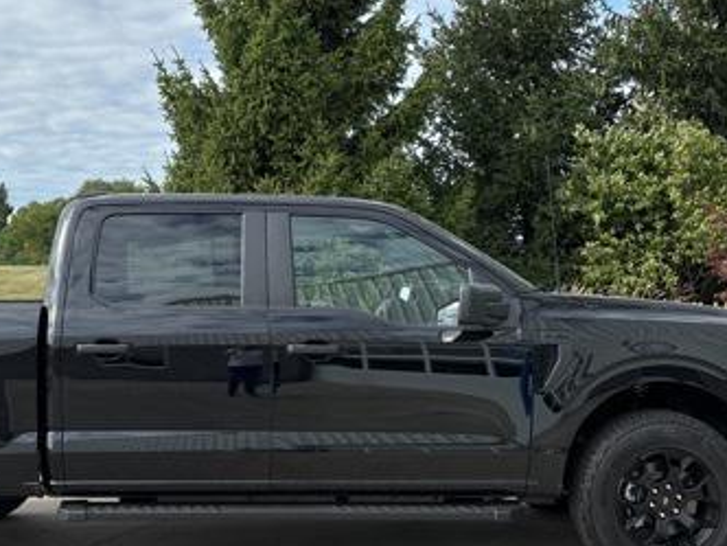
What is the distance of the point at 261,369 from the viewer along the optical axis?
4.90 metres

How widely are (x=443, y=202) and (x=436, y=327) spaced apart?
847 centimetres

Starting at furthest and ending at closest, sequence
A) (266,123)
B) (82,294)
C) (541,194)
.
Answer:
(541,194) > (266,123) > (82,294)

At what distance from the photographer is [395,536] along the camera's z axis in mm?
6022

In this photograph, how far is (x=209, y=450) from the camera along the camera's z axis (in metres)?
4.89

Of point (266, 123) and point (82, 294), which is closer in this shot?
point (82, 294)

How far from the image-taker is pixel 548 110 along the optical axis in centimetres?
1434

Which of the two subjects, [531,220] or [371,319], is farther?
[531,220]

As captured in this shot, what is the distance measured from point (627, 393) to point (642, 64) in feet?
31.5

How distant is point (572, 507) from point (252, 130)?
7549mm

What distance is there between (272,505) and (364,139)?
25.4 feet

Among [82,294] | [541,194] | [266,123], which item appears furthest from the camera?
[541,194]

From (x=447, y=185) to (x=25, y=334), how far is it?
10.1 meters

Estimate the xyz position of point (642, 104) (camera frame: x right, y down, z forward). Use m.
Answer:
(3.46, -2.12, 13.91)

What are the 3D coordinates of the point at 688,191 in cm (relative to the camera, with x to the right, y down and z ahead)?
(365, -93, 1272)

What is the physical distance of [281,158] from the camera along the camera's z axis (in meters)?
12.0

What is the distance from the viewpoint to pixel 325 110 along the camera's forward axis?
1214cm

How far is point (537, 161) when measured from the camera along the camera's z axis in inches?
558

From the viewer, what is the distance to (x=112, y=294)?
4.96m

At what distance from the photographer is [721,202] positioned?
12.5 metres

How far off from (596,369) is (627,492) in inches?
22.8

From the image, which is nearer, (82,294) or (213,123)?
(82,294)

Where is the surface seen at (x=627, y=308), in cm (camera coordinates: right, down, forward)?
(124, 16, 532)
